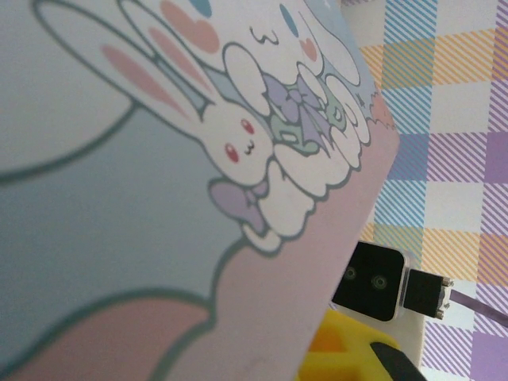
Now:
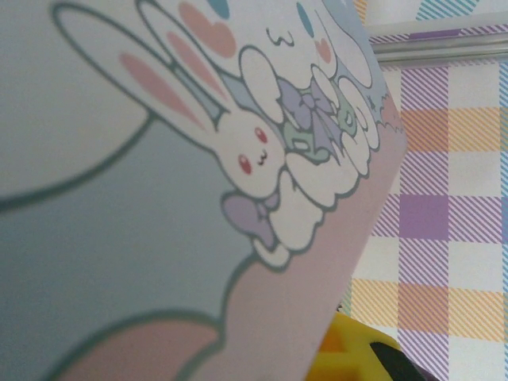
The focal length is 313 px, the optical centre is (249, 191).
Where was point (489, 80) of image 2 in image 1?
out of view
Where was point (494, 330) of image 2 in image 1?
out of view
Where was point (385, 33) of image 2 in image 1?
out of view
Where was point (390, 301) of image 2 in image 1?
[468, 252]
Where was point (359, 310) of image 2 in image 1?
[430, 262]
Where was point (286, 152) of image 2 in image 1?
moved
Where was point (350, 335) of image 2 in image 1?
on the gripper
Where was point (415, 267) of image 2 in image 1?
[503, 216]
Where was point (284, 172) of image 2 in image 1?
moved
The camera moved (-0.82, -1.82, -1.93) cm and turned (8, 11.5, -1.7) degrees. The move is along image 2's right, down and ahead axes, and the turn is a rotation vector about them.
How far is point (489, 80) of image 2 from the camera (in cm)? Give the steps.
Match in image 1: out of view, so can't triangulate
Depth ≈ 61.6 cm
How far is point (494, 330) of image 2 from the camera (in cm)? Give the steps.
Match in image 1: out of view, so can't triangulate
Depth ≈ 56.8 cm
